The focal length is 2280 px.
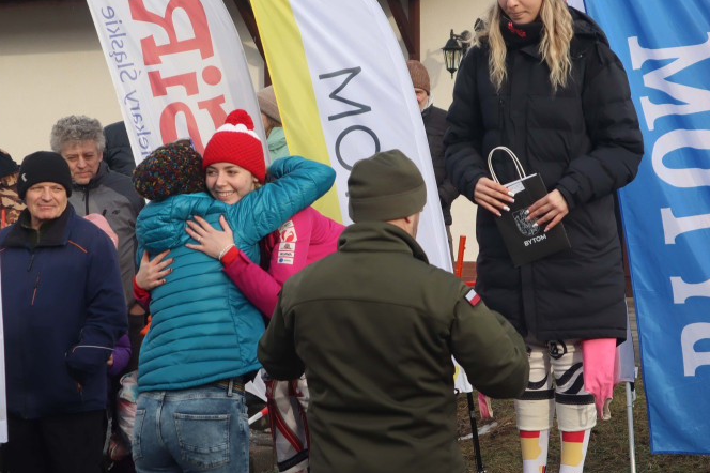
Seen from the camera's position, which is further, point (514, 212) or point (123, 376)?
point (123, 376)

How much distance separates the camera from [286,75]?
11045mm

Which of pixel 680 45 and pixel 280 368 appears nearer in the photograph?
pixel 280 368

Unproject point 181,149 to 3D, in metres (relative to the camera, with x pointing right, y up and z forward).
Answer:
(-0.62, 0.31, 8.17)

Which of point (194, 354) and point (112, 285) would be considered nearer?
point (194, 354)

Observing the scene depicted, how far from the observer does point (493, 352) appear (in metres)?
6.12

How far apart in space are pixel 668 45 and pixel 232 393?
9.19 feet

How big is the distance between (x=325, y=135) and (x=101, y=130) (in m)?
1.99

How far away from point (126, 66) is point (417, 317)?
5.91 m

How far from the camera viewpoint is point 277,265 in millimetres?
8408

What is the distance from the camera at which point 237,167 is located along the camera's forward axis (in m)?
8.26

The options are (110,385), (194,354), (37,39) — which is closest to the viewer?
(194,354)

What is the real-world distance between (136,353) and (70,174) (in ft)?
5.51

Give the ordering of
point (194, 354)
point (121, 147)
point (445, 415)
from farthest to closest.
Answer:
1. point (121, 147)
2. point (194, 354)
3. point (445, 415)

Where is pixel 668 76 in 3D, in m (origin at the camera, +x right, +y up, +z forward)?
(1.32, 0.67, 9.54)

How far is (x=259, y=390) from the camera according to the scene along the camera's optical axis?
1099cm

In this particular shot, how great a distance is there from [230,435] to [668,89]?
9.24 feet

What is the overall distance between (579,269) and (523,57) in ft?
2.55

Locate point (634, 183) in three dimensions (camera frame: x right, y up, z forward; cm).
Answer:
(119, 22, 965)

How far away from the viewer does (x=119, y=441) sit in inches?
436

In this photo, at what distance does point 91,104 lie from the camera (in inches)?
1037

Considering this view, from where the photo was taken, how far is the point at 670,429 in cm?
967

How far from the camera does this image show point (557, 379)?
7871 mm
